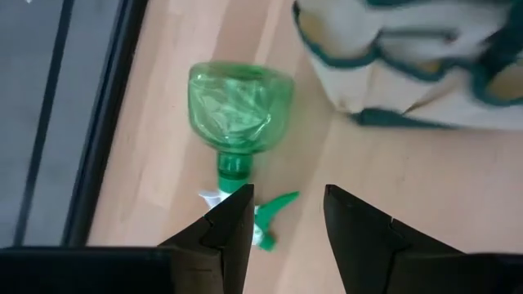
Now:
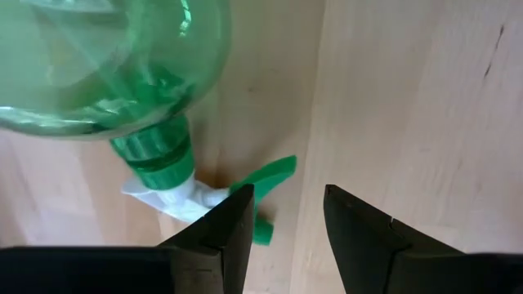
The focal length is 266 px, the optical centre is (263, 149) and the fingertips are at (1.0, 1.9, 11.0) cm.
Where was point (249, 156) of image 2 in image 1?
[275, 190]
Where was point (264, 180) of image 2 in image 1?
[276, 201]
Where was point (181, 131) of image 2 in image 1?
[249, 164]
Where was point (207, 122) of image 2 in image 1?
[259, 169]
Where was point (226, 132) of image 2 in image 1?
[267, 176]
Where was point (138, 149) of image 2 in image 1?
[228, 163]
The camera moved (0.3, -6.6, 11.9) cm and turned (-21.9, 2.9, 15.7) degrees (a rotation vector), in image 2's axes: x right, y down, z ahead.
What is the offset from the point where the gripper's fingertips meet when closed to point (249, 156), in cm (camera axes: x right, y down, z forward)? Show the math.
Match in image 1: (275, 190)
Lens distortion: small
Without the rotation = (275, 190) rotated by (21.9, -2.9, -15.7) degrees = (258, 85)
Parallax in y = 85 - 156 = -71 px
Pixels from centre = 85 - 149 = -64 px
Depth = (focal length * move down - pixels from centre * move ahead) / parallax = (266 * (-6.6) - (-64) * 11.9) / (-71) = (-1755.6 - (-761.6)) / (-71) = -994 / (-71) = 14.0 cm
Right of the camera = (x - centre x) * depth / focal length = (249 - 263) * 14.0 / 266 = -0.7 cm
Down from the camera = (y - centre y) * depth / focal length = (156 - 149) * 14.0 / 266 = 0.4 cm
Offset = (right, down, depth) - fingertips = (-0.7, 0.4, 14.0) - (1.0, 1.9, 11.0) = (-1.7, -1.5, 3.0) cm
Between the fingers? no
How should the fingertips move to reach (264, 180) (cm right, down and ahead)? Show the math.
Match in image 1: (276, 201)
Lens distortion: small
Without the rotation = (276, 201) rotated by (21.9, -2.9, -15.7) degrees = (262, 96)
Parallax in y = 96 - 180 = -84 px
Pixels from centre = 96 - 149 = -53 px
Depth = (focal length * move down - pixels from centre * move ahead) / parallax = (266 * (-6.6) - (-53) * 11.9) / (-84) = (-1755.6 - (-630.7)) / (-84) = -1124.9 / (-84) = 13.4 cm
Right of the camera = (x - centre x) * depth / focal length = (264 - 263) * 13.4 / 266 = 0.1 cm
Down from the camera = (y - centre y) * depth / focal length = (180 - 149) * 13.4 / 266 = 1.6 cm
Offset = (right, down, depth) - fingertips = (0.1, 1.6, 13.4) - (1.0, 1.9, 11.0) = (-0.9, -0.3, 2.4) cm
Between the fingers? no
